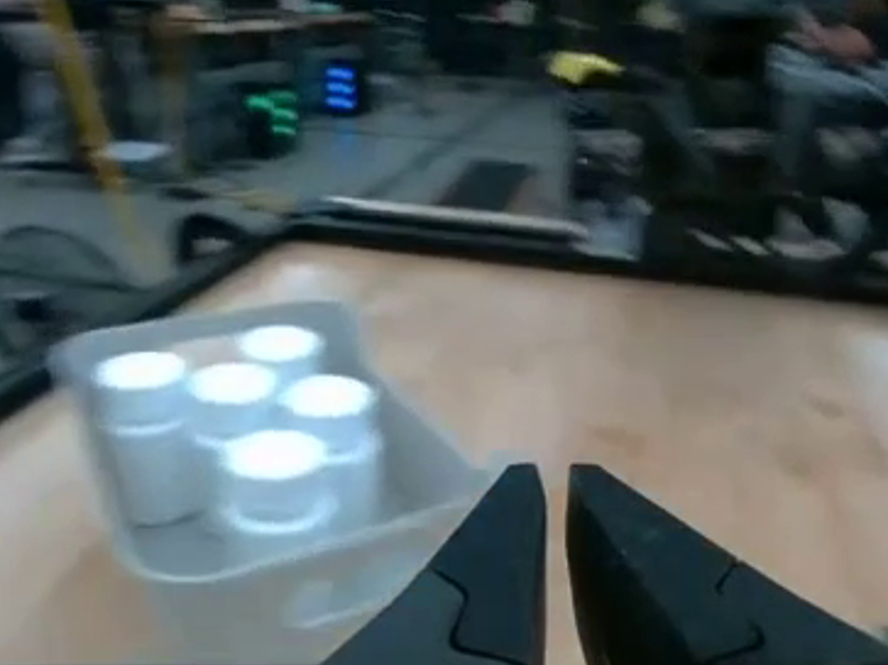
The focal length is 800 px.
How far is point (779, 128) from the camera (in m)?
0.473
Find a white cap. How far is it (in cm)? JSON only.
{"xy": [140, 377], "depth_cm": 33.9}
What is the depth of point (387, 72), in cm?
557.9
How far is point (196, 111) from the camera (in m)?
4.894
